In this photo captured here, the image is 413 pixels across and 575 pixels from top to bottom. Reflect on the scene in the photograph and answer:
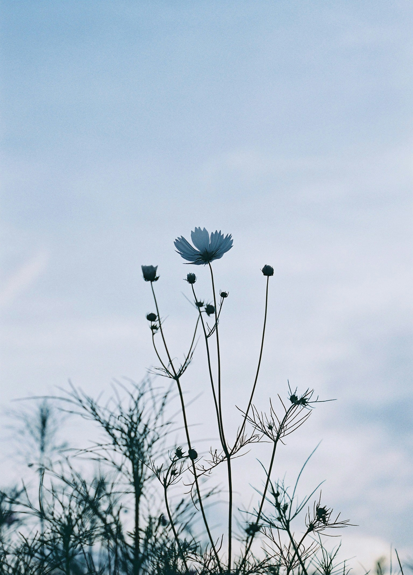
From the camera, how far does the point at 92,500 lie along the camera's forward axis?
7.16 ft

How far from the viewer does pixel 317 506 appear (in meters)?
2.12

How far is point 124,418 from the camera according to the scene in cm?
225

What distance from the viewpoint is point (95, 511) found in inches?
73.8

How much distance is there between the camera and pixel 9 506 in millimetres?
2949

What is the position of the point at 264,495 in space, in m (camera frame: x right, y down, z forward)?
(0.23, 0.84, 1.81)

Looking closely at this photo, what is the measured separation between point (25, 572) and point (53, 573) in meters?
0.24

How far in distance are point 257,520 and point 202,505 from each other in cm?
22

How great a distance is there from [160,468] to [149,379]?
0.49 meters

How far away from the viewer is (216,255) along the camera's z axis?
7.70 ft

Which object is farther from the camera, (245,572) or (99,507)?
(99,507)

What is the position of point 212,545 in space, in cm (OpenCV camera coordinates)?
(2, 97, 169)

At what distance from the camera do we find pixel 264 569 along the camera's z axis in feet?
6.73

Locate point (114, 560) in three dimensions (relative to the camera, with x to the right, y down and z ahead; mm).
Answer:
(-385, 1142, 1879)

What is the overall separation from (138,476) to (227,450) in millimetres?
487

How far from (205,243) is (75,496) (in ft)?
4.73

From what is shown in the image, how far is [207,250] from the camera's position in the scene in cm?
234

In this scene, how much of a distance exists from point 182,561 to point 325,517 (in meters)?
0.68

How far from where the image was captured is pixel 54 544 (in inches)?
85.3

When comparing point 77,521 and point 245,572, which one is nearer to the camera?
point 245,572
